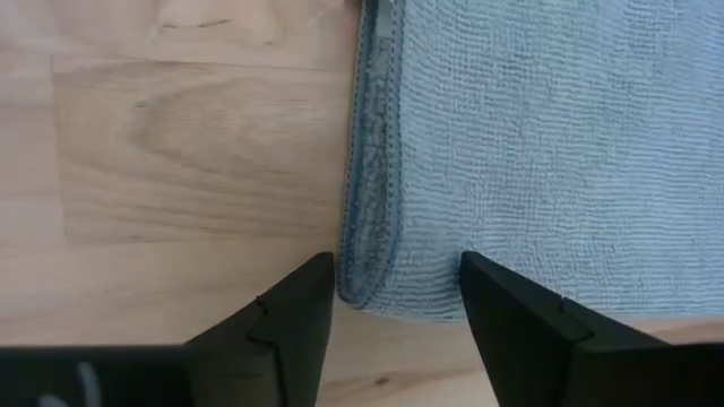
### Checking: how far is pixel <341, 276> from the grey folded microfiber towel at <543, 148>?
~7.8 centimeters

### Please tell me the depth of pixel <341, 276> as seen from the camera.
~10.7 centimeters

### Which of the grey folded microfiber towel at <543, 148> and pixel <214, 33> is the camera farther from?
the grey folded microfiber towel at <543, 148>

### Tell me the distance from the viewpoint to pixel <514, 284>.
~8.2 centimeters

